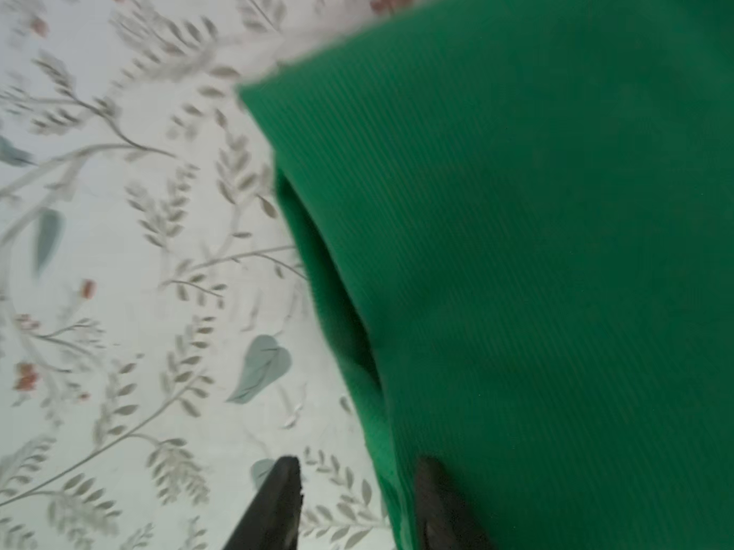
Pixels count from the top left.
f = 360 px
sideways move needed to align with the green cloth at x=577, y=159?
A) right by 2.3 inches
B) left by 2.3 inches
A
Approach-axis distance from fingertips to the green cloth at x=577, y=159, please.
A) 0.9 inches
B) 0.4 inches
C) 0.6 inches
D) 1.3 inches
D
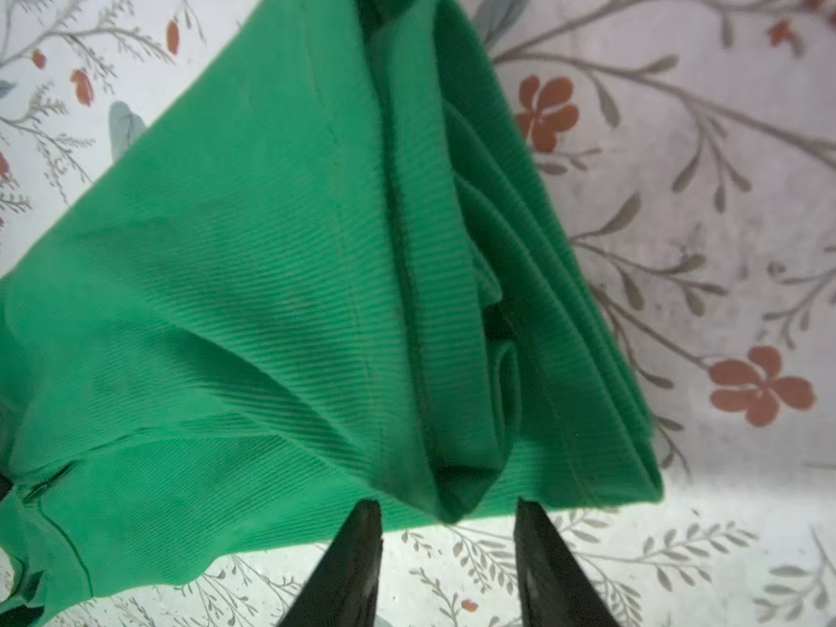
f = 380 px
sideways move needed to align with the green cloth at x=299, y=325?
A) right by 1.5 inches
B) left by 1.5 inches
B
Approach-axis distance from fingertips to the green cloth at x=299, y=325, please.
1.0 inches.
